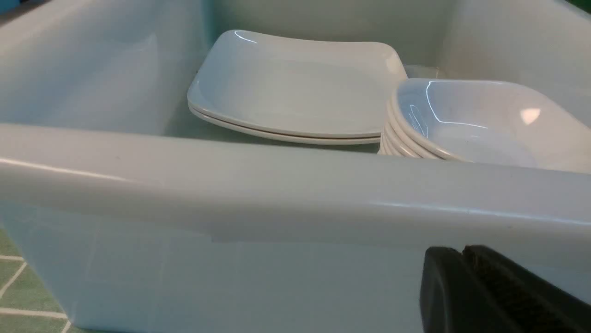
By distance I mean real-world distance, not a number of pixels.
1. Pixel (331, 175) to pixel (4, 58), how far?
Just about 166 millimeters.
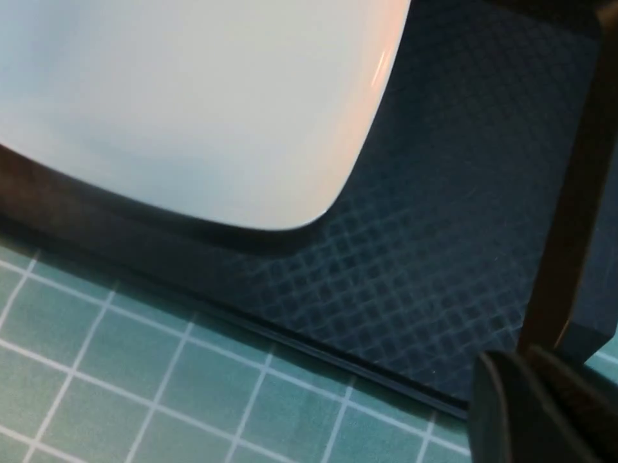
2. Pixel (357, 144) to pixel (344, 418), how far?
Just about 156 millimeters.
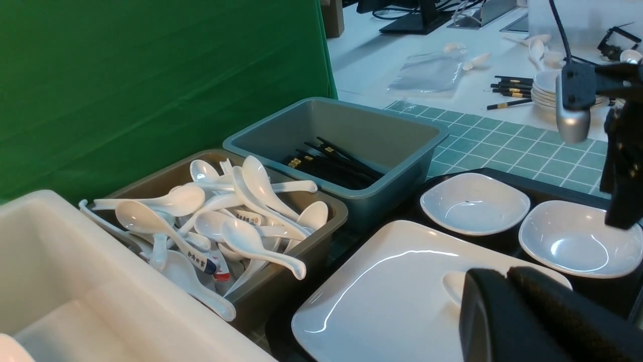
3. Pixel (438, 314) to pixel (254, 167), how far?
Just about 285 millimeters.
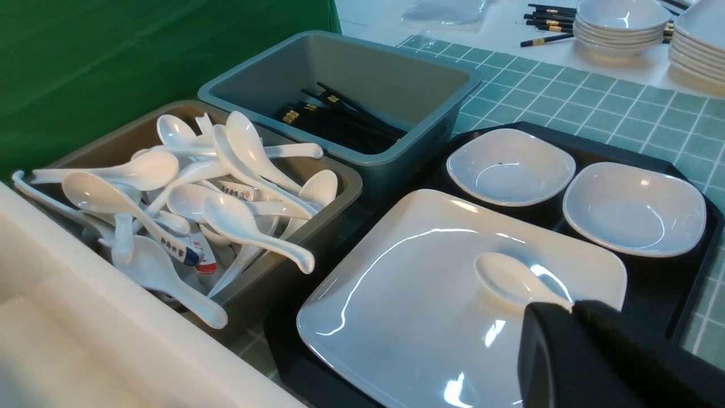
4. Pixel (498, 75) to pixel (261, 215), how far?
Just about 496 millimeters.
